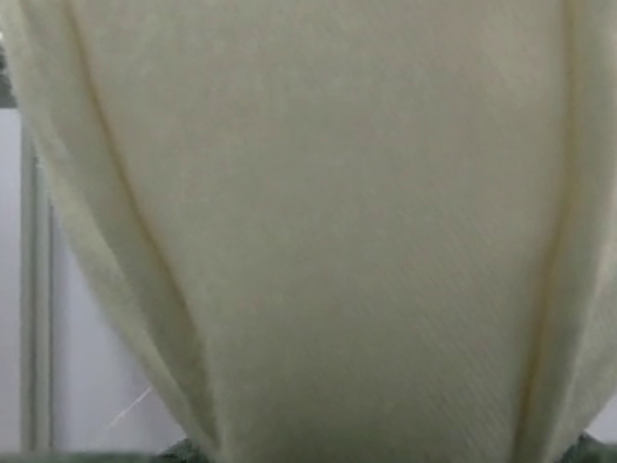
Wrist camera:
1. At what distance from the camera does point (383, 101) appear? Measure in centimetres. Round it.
6 cm
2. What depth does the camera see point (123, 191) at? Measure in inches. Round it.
3 in
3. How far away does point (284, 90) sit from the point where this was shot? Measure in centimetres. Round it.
6 cm
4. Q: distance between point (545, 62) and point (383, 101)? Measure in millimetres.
15 mm
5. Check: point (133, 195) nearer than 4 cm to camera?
No
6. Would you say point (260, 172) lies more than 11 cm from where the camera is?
No
